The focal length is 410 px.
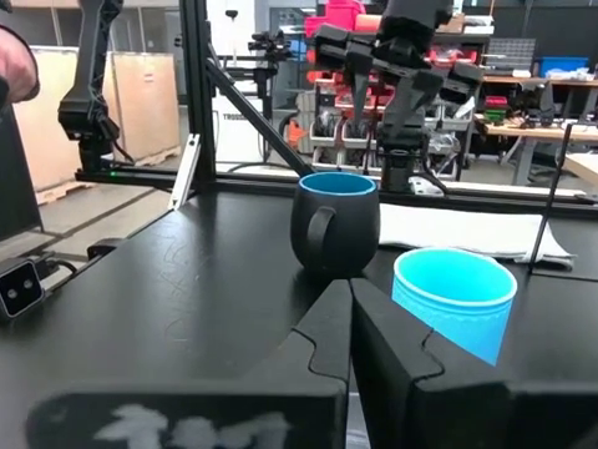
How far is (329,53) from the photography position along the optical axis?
1.489 feet

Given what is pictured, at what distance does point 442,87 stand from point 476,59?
1896mm

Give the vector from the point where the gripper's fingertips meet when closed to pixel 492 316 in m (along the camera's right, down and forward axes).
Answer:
(0.116, 0.042, 0.155)

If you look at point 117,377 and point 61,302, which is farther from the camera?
point 61,302

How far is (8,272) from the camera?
0.384 m

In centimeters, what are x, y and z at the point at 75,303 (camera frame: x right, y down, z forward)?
(-23.2, 8.2, 42.0)

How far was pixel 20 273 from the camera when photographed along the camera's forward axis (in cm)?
39.7

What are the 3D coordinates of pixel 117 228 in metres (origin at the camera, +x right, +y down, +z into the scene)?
(-1.275, 0.031, 2.849)

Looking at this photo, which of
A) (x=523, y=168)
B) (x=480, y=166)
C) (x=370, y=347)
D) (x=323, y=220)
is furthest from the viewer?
(x=480, y=166)

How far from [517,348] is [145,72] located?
3.993m

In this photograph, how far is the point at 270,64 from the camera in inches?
137.02

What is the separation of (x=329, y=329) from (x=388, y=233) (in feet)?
1.696

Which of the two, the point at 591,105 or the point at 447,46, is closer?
the point at 447,46

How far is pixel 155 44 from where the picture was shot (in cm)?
387.3

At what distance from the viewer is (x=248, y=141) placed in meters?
3.591

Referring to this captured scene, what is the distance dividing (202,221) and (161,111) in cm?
365.9

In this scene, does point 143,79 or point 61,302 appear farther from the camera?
point 143,79

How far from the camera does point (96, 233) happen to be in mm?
2753

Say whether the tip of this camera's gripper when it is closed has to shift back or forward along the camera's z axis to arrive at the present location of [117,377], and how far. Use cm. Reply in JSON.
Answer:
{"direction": "forward", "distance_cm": 21.5}

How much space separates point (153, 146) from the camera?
3930mm

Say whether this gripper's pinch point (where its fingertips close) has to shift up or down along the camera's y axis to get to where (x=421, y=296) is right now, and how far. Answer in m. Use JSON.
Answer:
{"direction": "down", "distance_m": 0.030}

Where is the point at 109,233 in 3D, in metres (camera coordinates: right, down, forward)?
(-1.291, 0.063, 2.751)

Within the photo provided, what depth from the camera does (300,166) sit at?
0.737 metres

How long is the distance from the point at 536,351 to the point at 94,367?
0.385m

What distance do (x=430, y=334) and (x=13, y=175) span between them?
306.1cm

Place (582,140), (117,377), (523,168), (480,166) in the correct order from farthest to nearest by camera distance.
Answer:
(480,166) → (523,168) → (582,140) → (117,377)

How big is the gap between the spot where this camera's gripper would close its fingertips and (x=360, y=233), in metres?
0.329
